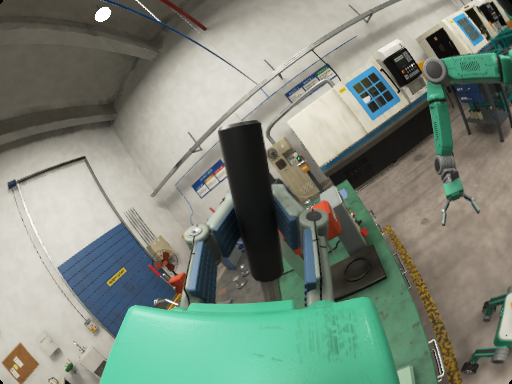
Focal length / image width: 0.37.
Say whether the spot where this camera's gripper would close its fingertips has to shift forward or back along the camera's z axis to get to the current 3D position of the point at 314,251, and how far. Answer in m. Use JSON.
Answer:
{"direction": "back", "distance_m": 0.055}

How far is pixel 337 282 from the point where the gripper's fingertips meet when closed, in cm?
79.6

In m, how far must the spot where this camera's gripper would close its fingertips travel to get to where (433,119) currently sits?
0.761

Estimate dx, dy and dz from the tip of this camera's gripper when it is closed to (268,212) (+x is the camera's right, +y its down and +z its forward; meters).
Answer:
(0.006, 0.000, -0.023)

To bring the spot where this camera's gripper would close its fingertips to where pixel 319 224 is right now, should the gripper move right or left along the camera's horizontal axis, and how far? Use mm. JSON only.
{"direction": "right", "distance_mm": 28}

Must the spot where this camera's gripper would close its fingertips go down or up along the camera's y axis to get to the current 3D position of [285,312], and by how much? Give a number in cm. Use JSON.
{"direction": "down", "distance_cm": 1.7}

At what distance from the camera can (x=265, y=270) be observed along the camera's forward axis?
113 mm

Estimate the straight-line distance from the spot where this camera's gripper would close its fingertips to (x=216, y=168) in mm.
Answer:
5497

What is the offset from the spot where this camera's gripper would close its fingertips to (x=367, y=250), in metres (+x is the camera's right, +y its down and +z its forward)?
(0.513, 0.258, 0.624)

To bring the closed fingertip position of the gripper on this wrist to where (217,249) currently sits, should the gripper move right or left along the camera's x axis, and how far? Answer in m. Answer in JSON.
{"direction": "left", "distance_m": 0.023}

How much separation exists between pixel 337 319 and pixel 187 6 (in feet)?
24.219

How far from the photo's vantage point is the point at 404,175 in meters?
2.305

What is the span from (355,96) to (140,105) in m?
6.495

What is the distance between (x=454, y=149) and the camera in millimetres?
1635

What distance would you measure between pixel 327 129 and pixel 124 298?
19.217 feet

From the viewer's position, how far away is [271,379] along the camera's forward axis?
0.079 ft

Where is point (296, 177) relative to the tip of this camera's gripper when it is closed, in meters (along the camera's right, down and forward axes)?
(0.963, -0.357, 4.347)

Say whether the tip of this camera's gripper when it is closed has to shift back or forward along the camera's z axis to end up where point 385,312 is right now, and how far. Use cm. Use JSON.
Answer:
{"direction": "forward", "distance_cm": 32.6}

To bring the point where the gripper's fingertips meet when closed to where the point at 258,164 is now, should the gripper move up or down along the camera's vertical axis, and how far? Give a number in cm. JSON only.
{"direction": "up", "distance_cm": 2.5}

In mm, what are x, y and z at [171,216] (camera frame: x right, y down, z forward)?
(-3101, 899, 6515)
